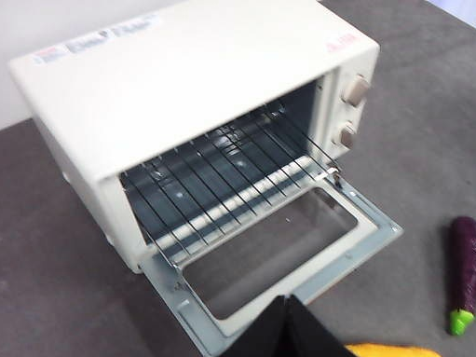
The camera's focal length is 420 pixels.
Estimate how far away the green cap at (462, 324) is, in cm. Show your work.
True size ~ 2.9 cm
Endpoints: (462, 309), (462, 334)
Apparent size = 334 - 309 = 25 px
Distance = focal length * true size / apparent size = 420 * 2.9 / 25 = 48.7 cm
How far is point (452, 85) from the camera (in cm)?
79.0
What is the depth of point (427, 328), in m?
0.518
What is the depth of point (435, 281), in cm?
55.6
